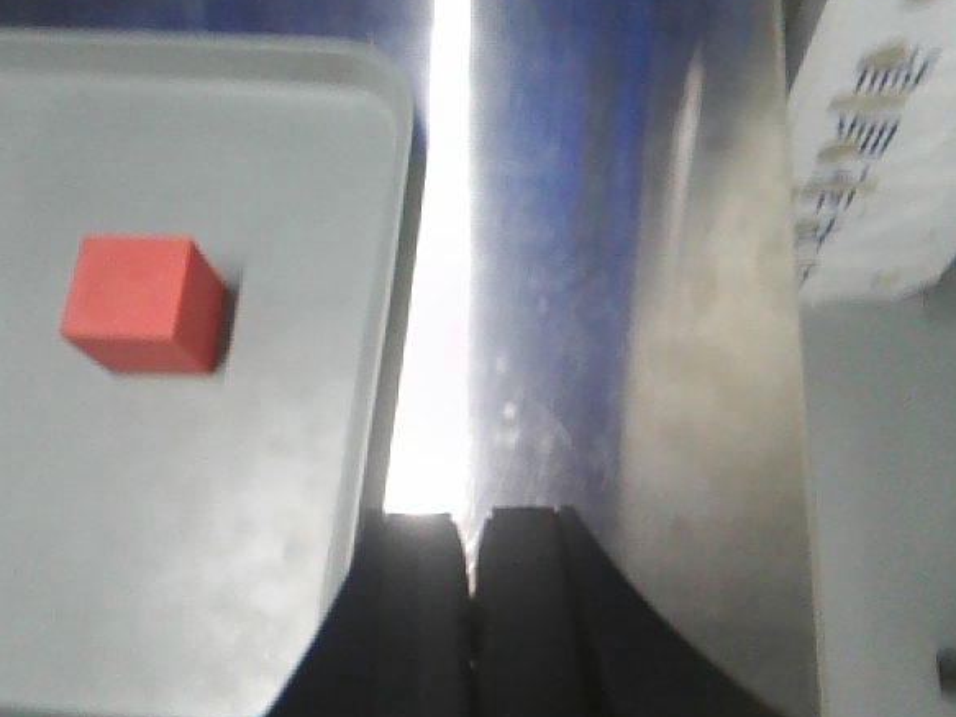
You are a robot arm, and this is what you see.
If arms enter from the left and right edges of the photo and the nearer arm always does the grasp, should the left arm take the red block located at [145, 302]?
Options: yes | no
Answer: yes
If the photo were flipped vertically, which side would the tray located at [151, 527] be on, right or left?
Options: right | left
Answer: left
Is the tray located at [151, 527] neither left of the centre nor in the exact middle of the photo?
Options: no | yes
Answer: no
